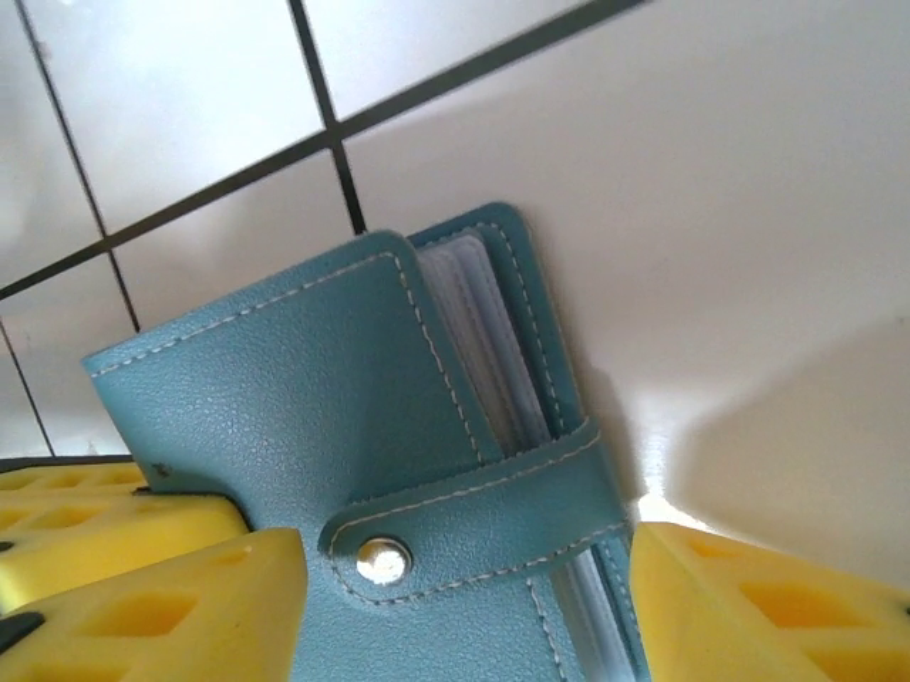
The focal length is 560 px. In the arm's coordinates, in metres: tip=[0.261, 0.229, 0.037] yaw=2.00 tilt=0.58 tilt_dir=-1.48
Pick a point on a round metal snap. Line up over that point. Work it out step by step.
Round metal snap: at (384, 560)
Spot straight below the gripper: (469, 551)
Offset right in the picture ≈ -0.013 m
Offset up in the picture ≈ -0.003 m
Picture right, in the arm's axes = (cos(yaw), sin(yaw)) = (cos(2.00), sin(2.00)) = (-0.416, 0.909)
Picture up, in the arm's axes = (-sin(yaw), cos(yaw)) = (-0.909, -0.416)
Move = offset right × picture right + offset up × picture up = -0.013 × (-0.416, 0.909) + (-0.003) × (-0.909, -0.416) = (0.008, -0.011) m
New position = tip + move = (0.261, 0.229) + (0.008, -0.011) = (0.269, 0.218) m
Distance to move = √(0.008² + (-0.011)²) = 0.014 m
Already lined up (within 0.02 m)? 0.014 < 0.02, so yes
